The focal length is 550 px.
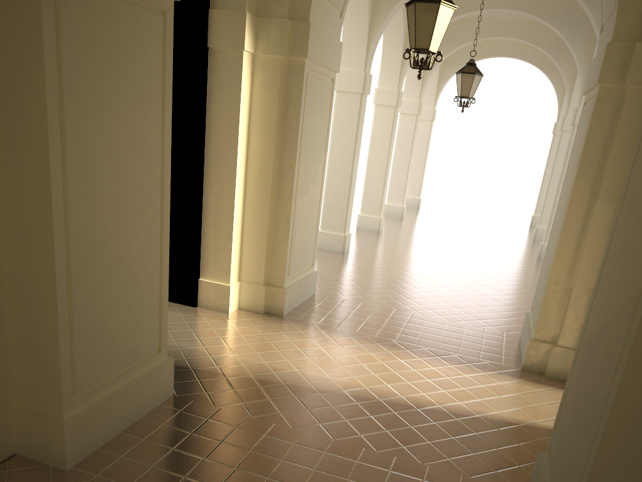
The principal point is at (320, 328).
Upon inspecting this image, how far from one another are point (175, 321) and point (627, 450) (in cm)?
601

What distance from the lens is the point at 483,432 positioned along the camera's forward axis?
5.66 metres

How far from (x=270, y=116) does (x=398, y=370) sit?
3.85 metres

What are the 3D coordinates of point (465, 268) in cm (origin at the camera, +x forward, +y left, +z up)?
(1319, -347, 145)

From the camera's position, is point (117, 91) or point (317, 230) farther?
point (317, 230)

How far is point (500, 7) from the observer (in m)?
14.1

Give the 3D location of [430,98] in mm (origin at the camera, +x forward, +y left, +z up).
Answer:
(22216, -4427, 9290)

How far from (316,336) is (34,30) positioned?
509cm

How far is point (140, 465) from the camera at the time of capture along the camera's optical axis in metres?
4.48

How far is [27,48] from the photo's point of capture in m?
3.39

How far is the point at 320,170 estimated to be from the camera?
8716mm

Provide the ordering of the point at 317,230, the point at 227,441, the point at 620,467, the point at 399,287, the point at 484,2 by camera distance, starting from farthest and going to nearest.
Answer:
the point at 484,2 → the point at 399,287 → the point at 317,230 → the point at 227,441 → the point at 620,467

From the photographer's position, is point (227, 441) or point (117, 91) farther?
point (227, 441)

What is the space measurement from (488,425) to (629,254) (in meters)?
2.98

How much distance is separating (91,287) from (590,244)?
568 centimetres

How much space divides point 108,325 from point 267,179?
4002 millimetres

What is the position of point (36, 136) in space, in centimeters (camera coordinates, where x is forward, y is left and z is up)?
(355, 184, 124)

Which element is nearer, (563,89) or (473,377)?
(473,377)

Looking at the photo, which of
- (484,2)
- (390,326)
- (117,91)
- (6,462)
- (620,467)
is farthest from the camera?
(484,2)

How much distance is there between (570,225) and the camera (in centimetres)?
680

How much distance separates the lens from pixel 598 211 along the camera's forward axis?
21.5 ft

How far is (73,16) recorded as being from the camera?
11.5ft

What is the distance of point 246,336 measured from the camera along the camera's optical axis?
293 inches
